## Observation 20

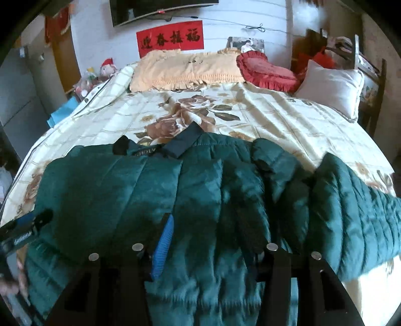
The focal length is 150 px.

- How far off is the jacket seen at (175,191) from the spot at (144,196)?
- 0.03m
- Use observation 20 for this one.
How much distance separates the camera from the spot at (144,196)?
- 0.15m
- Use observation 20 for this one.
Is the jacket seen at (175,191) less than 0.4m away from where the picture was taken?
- yes
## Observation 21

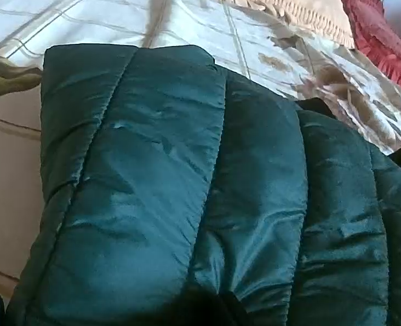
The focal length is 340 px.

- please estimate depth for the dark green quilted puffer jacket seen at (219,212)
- 0.12m
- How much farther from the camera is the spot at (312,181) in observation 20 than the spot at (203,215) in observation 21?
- 0.04m
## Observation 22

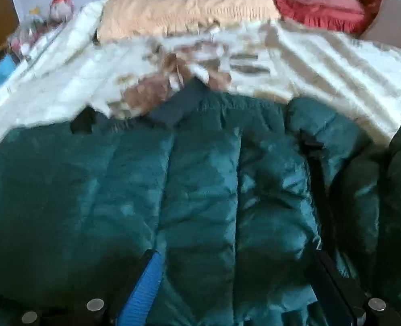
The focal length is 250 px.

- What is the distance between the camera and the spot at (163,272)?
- 0.13m
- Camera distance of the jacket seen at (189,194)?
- 0.15m
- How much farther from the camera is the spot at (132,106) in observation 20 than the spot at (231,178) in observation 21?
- 0.33m
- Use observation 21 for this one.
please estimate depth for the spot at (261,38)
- 0.45m
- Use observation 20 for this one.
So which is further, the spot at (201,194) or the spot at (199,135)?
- the spot at (199,135)
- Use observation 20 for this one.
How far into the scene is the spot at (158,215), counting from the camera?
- 0.14m
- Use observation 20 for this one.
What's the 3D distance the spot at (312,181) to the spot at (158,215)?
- 0.18m
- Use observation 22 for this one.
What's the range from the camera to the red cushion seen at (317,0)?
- 0.63m
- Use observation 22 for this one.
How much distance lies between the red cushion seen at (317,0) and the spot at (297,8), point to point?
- 0.08m
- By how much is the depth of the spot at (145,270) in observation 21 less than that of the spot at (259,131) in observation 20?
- 0.19m
